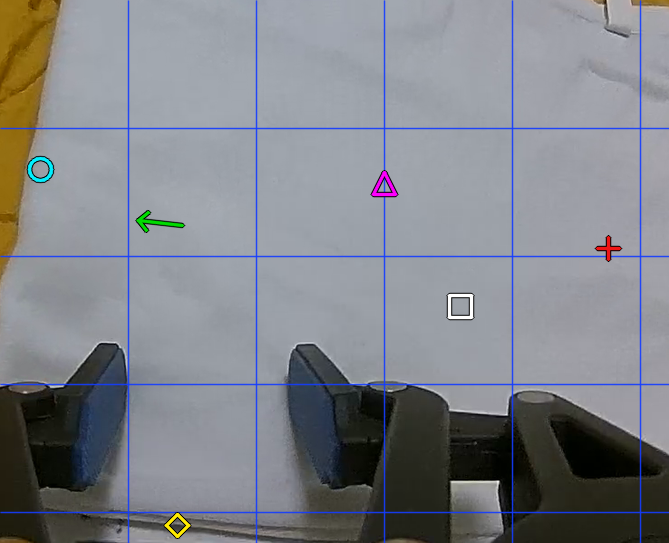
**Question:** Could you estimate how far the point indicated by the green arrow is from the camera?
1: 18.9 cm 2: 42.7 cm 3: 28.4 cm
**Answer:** 1: 18.9 cm

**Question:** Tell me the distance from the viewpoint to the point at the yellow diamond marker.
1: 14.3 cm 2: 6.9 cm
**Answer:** 1: 14.3 cm

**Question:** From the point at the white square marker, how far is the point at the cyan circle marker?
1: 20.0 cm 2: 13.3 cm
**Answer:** 2: 13.3 cm

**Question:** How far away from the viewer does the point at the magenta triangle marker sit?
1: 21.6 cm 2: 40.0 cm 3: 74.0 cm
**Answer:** 1: 21.6 cm

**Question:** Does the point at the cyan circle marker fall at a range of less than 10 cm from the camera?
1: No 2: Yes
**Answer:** 1: No

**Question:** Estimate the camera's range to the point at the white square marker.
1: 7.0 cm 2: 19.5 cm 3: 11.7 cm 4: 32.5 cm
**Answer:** 2: 19.5 cm

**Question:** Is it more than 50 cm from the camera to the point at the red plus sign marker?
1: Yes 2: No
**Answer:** 2: No

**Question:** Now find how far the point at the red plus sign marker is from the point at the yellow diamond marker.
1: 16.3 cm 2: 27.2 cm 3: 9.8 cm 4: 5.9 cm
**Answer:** 1: 16.3 cm

